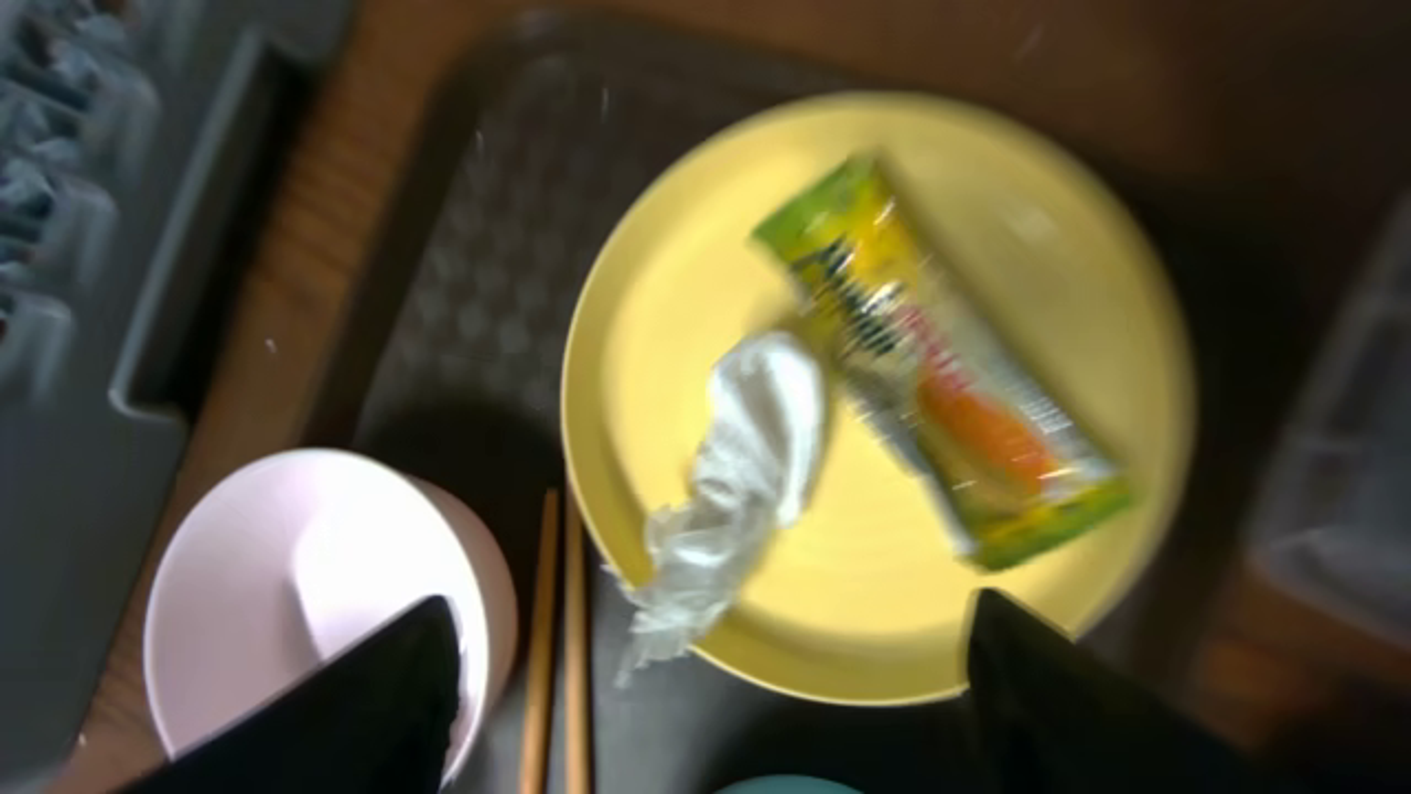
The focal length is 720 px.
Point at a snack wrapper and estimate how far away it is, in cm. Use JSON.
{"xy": [966, 417], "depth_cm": 22.2}
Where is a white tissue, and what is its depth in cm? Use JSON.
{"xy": [757, 455], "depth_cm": 21.9}
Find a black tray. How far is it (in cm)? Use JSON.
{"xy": [585, 98], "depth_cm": 26.5}
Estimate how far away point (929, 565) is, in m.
0.228
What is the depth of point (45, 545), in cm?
25.2
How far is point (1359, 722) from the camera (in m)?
0.205
